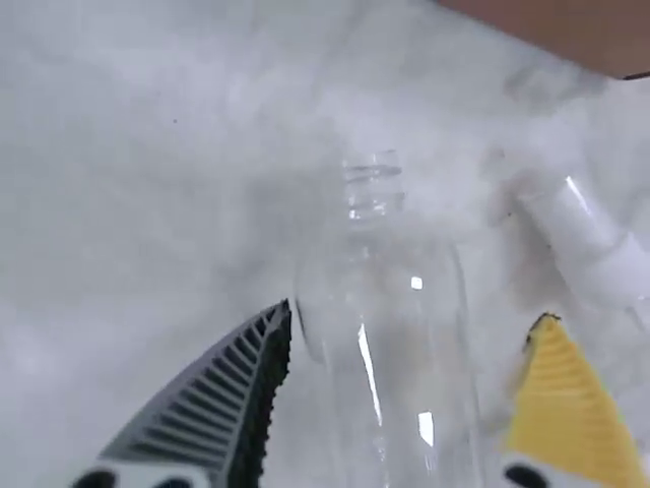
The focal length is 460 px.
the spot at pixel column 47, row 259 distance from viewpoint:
13 centimeters.
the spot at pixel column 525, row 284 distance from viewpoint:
16 centimeters.
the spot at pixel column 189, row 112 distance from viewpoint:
13 centimeters.
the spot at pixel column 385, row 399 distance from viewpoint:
15 centimeters.
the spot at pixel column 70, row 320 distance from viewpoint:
13 centimeters.
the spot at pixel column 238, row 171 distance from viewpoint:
14 centimeters.
